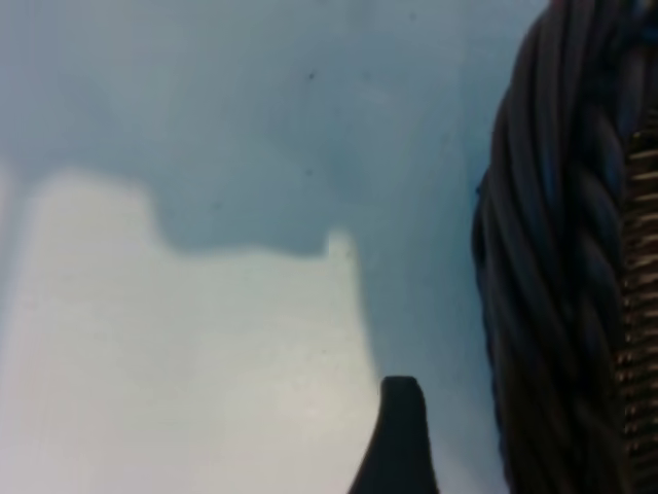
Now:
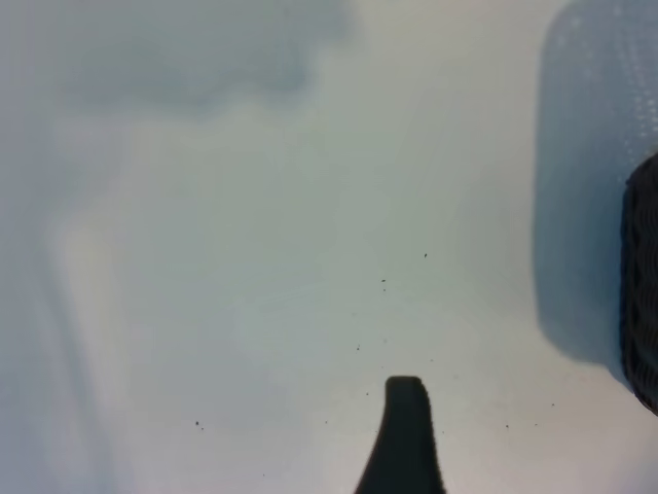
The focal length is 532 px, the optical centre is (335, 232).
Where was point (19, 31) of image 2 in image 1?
out of view
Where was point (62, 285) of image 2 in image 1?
out of view
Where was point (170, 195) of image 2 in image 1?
out of view
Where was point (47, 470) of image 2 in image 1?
out of view
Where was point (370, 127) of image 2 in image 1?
out of view
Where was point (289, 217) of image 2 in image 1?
out of view
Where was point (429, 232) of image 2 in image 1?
out of view
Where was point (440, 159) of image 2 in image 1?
out of view
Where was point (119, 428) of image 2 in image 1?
out of view
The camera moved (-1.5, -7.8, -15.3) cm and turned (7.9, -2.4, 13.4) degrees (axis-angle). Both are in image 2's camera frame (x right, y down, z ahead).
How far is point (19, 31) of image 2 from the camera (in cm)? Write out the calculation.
Same point in image 1: out of view, so can't triangulate
Depth by eye ≈ 25.9 cm
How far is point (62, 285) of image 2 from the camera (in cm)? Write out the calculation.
Same point in image 1: out of view, so can't triangulate
Depth by eye ≈ 27.0 cm
